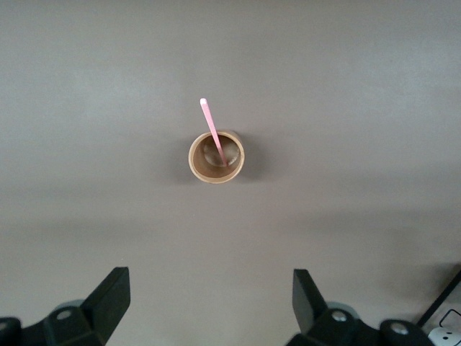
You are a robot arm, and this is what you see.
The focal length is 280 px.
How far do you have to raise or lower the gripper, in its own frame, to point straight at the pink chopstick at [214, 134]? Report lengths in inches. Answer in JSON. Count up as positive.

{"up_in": 3.5}

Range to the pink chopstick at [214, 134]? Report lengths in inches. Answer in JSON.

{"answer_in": 15.5}

